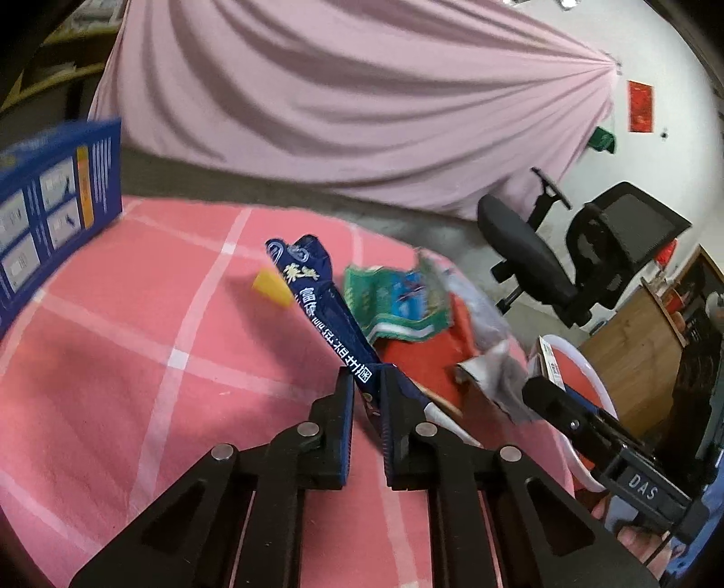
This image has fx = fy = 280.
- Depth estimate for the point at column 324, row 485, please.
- Looks like 2.6 in.
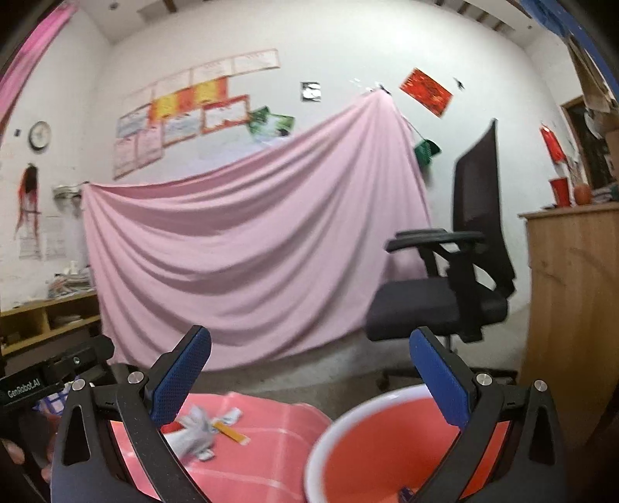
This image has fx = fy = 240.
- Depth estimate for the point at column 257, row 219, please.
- Looks like 41.7 in.
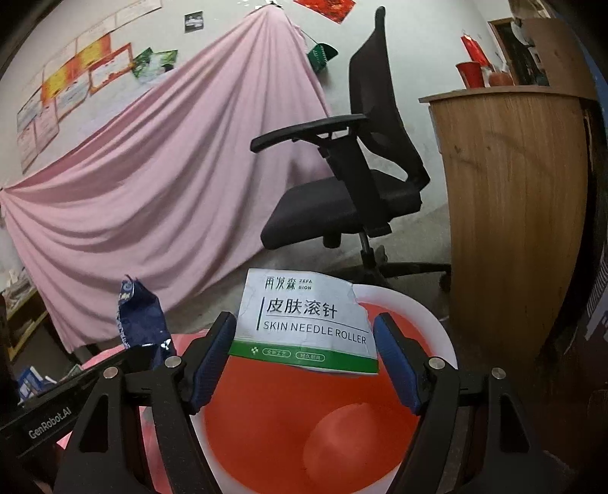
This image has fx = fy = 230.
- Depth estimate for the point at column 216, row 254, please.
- Looks like 38.9 in.
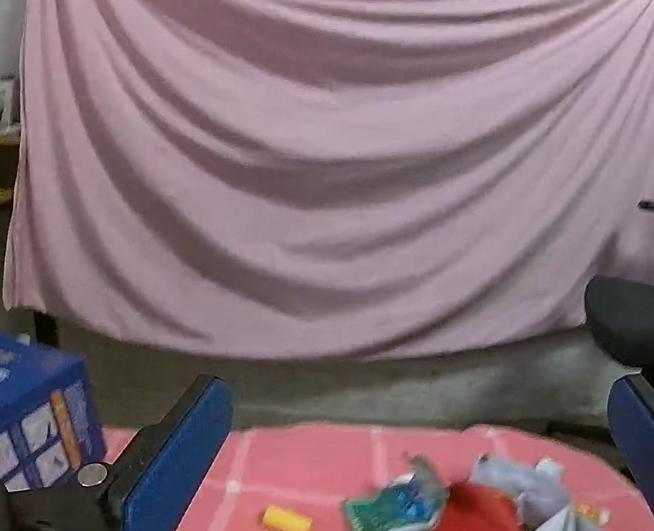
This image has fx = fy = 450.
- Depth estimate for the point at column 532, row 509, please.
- Looks like 8.2 in.
